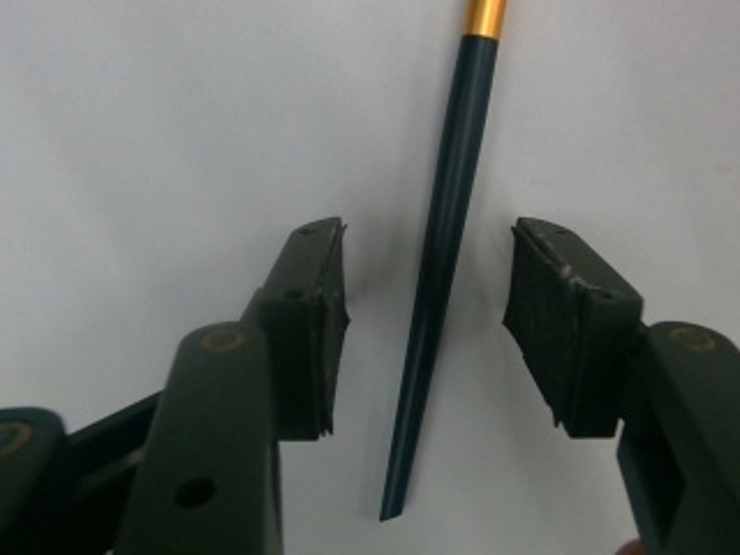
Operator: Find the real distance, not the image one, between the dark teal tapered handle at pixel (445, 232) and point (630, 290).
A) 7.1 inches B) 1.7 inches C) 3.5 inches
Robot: B
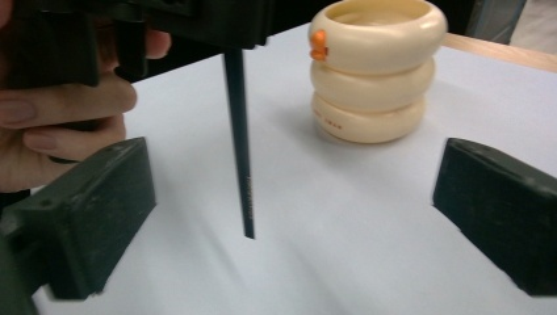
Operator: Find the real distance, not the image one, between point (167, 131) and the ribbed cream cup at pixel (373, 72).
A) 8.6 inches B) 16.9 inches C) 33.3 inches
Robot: A
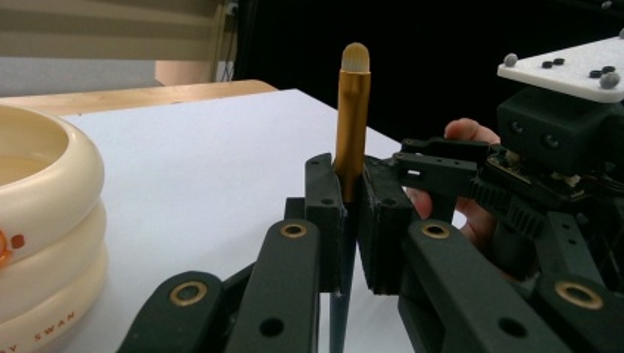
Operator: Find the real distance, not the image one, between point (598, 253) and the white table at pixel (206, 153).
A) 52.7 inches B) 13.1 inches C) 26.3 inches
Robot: B
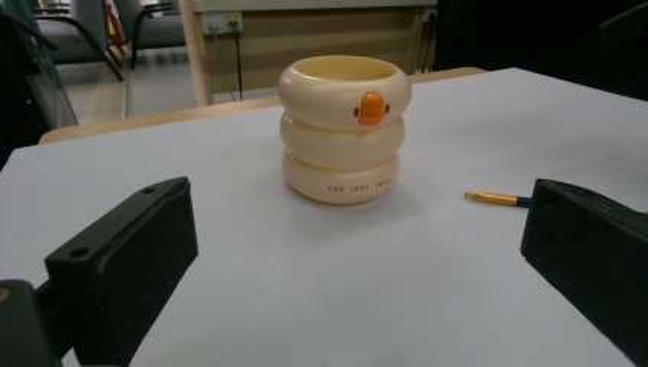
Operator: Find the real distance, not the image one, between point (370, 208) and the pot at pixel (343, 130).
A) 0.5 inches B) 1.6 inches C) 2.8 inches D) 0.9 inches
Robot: C
